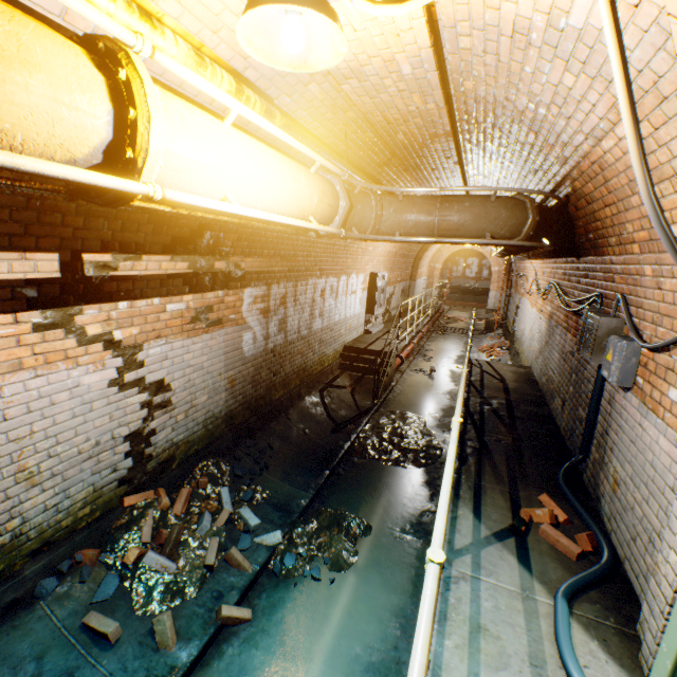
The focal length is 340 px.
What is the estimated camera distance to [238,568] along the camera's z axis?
139 inches

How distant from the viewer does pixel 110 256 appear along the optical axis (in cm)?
299

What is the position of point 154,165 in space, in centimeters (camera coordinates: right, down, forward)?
(-72, -68, 134)

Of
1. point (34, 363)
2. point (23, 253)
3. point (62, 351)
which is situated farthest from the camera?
point (62, 351)

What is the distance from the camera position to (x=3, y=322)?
2455 mm

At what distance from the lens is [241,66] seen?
8.31 feet

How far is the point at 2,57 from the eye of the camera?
3.00 feet

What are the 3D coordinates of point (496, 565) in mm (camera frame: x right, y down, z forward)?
(1267, 1818, 2713)

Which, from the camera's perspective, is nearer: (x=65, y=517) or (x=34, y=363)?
(x=34, y=363)

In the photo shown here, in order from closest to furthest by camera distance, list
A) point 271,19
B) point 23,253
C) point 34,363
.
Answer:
point 271,19
point 23,253
point 34,363

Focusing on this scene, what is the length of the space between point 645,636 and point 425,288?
1956 cm

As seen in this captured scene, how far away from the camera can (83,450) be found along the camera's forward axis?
3.15 m

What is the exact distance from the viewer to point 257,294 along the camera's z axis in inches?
207

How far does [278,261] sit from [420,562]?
4.58 m

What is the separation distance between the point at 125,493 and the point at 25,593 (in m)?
0.98

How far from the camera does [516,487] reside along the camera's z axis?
145 inches

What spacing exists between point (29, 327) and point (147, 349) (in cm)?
110

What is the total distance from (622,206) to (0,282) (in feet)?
15.6

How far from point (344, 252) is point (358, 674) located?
702 cm

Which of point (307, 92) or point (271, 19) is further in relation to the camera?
point (307, 92)

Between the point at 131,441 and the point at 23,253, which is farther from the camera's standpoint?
the point at 131,441

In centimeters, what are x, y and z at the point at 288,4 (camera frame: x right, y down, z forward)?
(-19, -126, 128)

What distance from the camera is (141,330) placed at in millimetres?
3506
